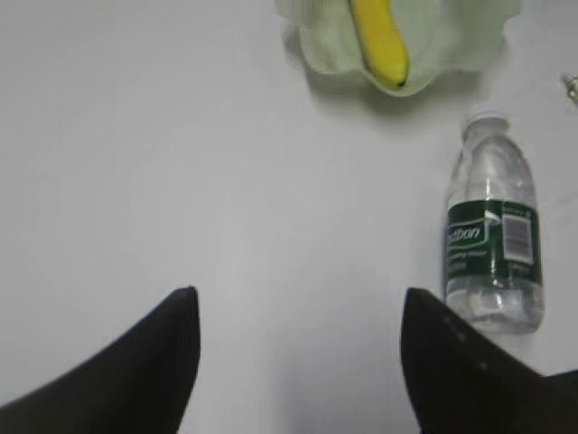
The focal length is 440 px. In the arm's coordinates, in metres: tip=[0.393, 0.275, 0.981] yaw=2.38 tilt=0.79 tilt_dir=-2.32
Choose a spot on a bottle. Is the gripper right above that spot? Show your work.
Bottle: at (492, 273)
Where the gripper would land: (298, 374)
Gap right in the picture ≈ 0.123 m
Gap up in the picture ≈ 0.058 m
Picture right, in the arm's axes = (cos(yaw), sin(yaw)) = (cos(2.38), sin(2.38)) = (-0.724, 0.690)
Picture up, in the arm's axes = (-sin(yaw), cos(yaw)) = (-0.690, -0.724)
Move = gap right × picture right + gap up × picture up = 0.123 × (-0.724, 0.690) + 0.058 × (-0.690, -0.724) = (-0.129, 0.043) m
Target = tip + move = (0.393, 0.275) + (-0.129, 0.043) = (0.264, 0.318) m
Distance to move = √((-0.129)² + 0.043²) = 0.136 m
Lined up (within 0.02 m)? 0.136 ≥ 0.02, so no
